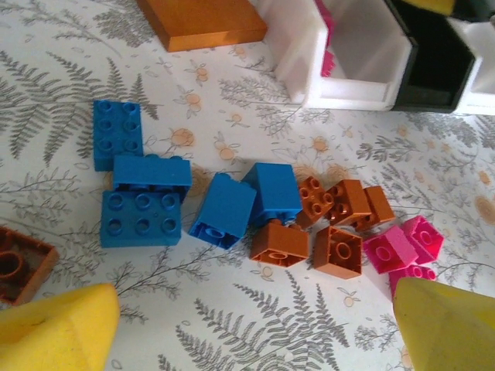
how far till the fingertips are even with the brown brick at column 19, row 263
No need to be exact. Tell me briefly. The brown brick at column 19, row 263: 2 inches.
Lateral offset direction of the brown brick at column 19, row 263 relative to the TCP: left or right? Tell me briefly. Left, I think.
